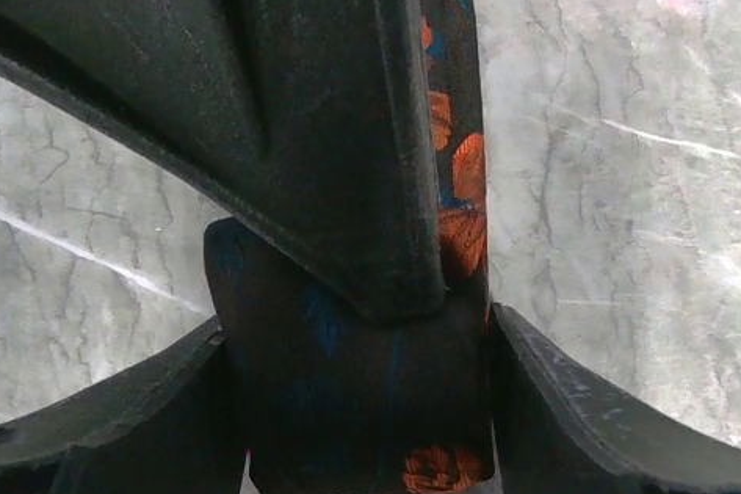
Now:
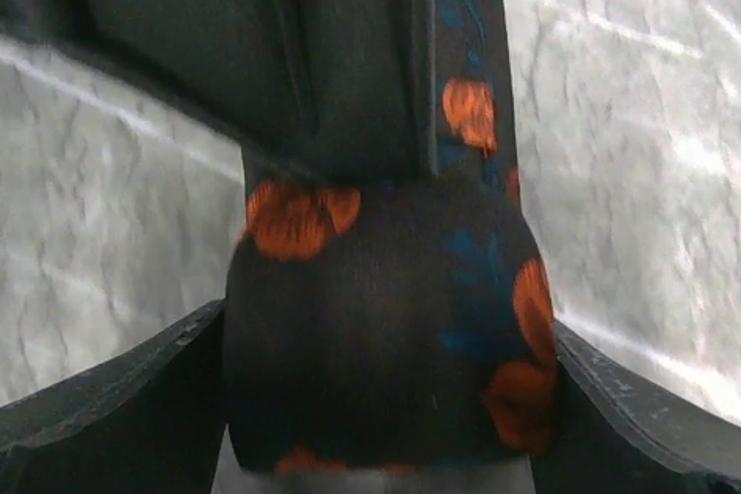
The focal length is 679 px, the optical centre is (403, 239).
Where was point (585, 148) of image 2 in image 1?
[604, 274]
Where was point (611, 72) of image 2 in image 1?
[631, 184]
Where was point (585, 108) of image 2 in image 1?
[603, 229]
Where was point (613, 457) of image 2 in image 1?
on the gripper
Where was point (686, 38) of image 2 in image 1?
[715, 137]
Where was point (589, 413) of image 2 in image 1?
on the gripper
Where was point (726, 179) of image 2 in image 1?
out of view
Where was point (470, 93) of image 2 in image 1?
moved
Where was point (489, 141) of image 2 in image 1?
moved
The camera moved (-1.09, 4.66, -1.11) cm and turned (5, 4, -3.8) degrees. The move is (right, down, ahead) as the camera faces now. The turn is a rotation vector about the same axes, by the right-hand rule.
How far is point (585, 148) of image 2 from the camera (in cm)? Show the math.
Same point in image 1: (604, 274)
Lens distortion: small
Without the rotation = (604, 274) rotated by (-5, -4, 3.8) degrees = (550, 344)
Disparity in y = 344 − 148 = 196 px
Pixels from centre = 344 − 239 = 105 px
Depth = (focal length × move down − pixels from centre × move ahead) ÷ disparity = (679 × 4.66 − 105 × (-1.11)) ÷ 196 = (3164.14 − (-116.55)) ÷ 196 = 3280.69 ÷ 196 = 16.7 cm
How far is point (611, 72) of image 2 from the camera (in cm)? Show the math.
Same point in image 1: (631, 184)
Lens distortion: small
Without the rotation = (631, 184) rotated by (-5, -4, 3.8) degrees = (580, 257)
Disparity in y = 257 − 72 = 185 px
Pixels from centre = 257 − 239 = 18 px
Depth = (focal length × move down − pixels from centre × move ahead) ÷ disparity = (679 × 4.66 − 18 × (-1.11)) ÷ 185 = (3164.14 − (-19.98)) ÷ 185 = 3184.12 ÷ 185 = 17.2 cm
